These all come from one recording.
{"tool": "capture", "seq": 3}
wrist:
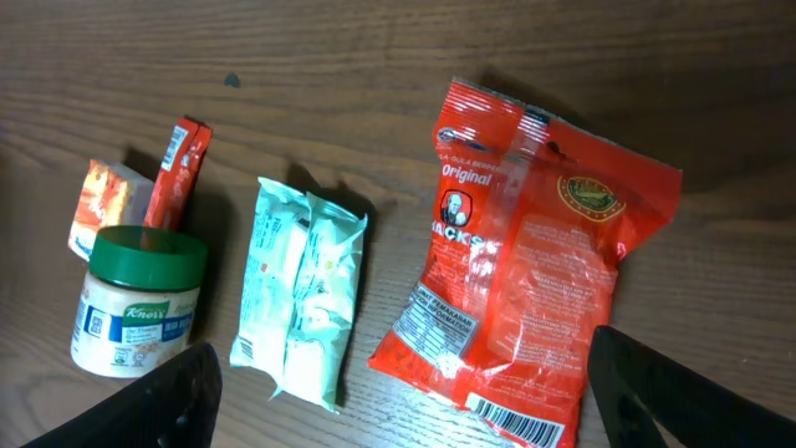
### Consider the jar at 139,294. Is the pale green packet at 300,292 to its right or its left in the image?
Right.

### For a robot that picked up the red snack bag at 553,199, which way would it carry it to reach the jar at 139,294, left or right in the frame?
Left.

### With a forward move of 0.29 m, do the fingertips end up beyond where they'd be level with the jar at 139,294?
Yep.

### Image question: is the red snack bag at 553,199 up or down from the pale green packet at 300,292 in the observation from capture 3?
Up.

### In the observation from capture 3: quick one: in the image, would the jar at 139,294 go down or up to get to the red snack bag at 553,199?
Up.

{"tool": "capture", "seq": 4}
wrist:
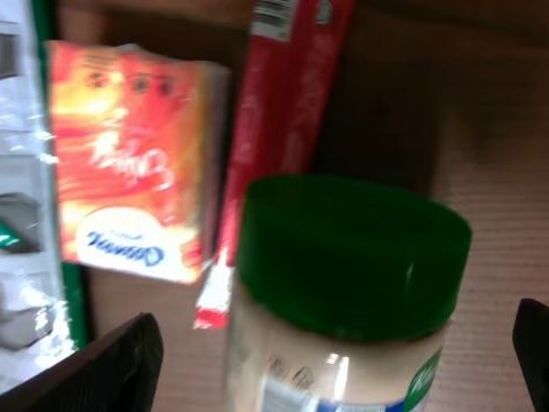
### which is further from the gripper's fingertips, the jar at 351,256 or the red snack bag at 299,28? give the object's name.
The red snack bag.

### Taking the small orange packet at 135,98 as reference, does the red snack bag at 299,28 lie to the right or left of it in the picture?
Right.

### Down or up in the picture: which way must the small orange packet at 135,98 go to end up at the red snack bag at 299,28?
Up.

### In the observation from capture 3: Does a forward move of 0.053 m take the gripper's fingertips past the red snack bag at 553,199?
Nope.

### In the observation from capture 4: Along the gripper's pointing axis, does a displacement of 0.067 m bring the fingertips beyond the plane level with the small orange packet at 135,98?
Yep.

